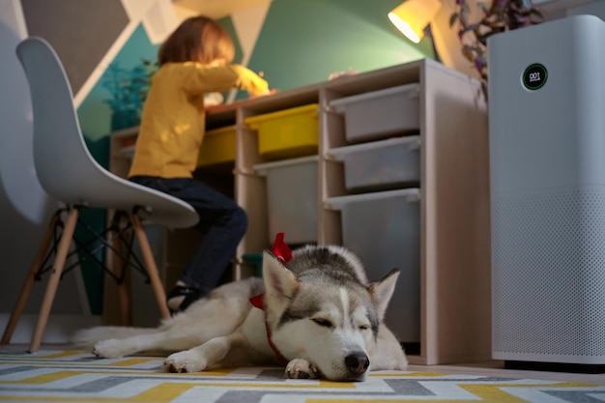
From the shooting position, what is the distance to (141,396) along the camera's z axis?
1.20 meters

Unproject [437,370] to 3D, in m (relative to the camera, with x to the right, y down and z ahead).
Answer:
(0.39, 0.49, 2.04)

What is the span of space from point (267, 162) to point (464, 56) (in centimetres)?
94

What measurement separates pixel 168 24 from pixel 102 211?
117 centimetres

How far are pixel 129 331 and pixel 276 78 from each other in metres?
1.99

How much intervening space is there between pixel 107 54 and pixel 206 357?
88.5 inches

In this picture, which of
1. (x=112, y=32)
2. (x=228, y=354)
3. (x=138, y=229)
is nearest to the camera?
(x=228, y=354)

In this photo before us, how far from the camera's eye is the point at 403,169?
8.11 ft

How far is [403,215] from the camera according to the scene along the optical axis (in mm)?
2453

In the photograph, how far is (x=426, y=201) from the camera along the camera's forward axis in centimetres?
233

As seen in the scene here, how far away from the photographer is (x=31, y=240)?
320cm

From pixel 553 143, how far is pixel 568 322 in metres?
0.52

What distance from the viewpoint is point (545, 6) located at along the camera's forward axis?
8.84ft

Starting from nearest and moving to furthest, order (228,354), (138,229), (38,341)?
(228,354)
(38,341)
(138,229)

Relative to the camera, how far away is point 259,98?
116 inches

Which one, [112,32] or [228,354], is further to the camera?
[112,32]

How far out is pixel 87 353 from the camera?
2.26 m

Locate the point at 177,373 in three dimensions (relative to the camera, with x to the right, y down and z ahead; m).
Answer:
(-0.30, 0.41, 1.68)

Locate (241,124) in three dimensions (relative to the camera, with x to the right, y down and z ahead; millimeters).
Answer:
(-263, -331, 2992)

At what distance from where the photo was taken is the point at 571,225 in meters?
2.01

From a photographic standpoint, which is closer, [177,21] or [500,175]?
[500,175]

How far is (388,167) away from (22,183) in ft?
5.60
